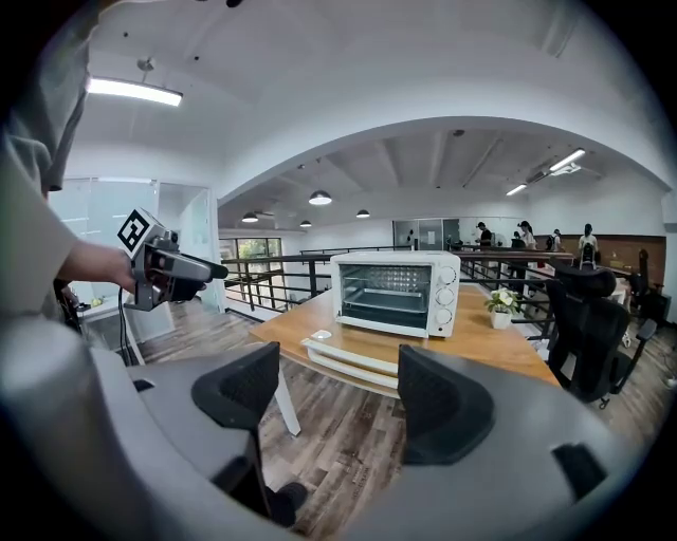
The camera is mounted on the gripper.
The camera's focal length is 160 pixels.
how far away is the oven at (394, 294) from the camera in this shot
Answer in m.
Answer:
Approximately 0.709 meters.
Tell me the distance from the viewpoint to the spot at pixel (225, 301). Answer in m.
Answer:
Approximately 2.654 meters.
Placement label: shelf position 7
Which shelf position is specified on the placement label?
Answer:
Shelf position 7.
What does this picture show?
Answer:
The picture shows a wide-angle view from a gripper facing a wooden table with a white countertop oven in an open, office-like space.
I need to know: is the spot at pixel (191, 291) nearer the camera than the spot at pixel (430, 315) is? Answer yes or no.
Answer:
Yes.
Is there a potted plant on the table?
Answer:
Yes, there is.
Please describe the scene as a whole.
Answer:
A white toaster oven stands on a wooden table beside a small potted plant, with the dark-tipped jaws of a gripper in the foreground. On the left, a person's hand holds a grey device bearing a black-and-white square marker. Behind the table are black railings, an office chair and several people in a spacious room with pale walls.
